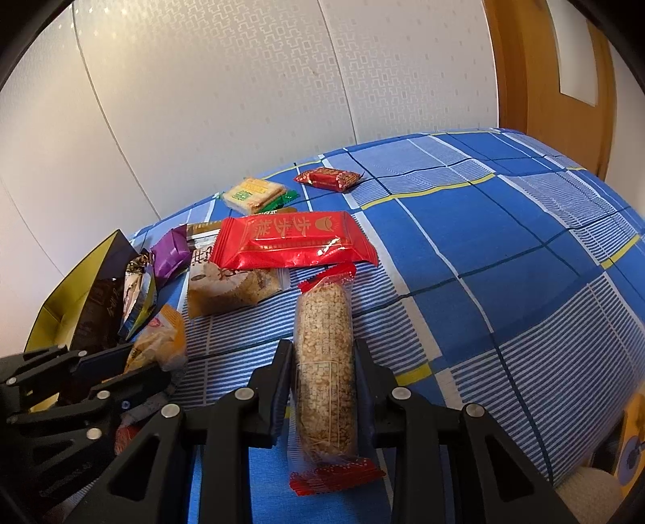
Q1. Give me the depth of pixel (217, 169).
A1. 360 millimeters.

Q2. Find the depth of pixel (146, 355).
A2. 112 millimeters.

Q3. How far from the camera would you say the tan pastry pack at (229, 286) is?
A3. 165 millimeters.

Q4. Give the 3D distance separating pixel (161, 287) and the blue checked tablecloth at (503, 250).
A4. 308 millimeters.

